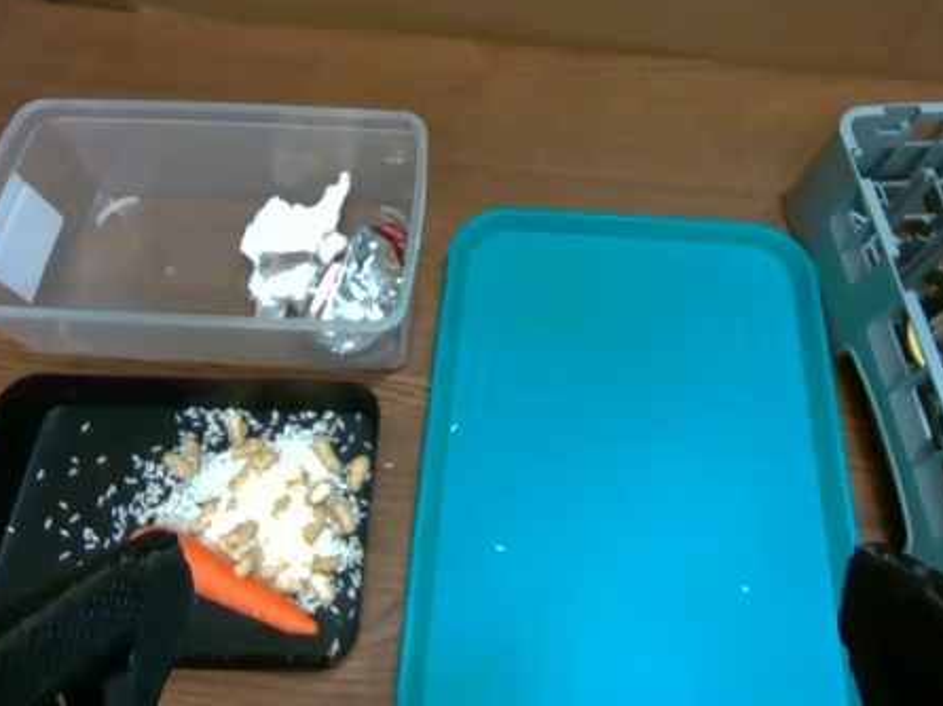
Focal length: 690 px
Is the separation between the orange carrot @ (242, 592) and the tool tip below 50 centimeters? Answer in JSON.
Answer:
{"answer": true}
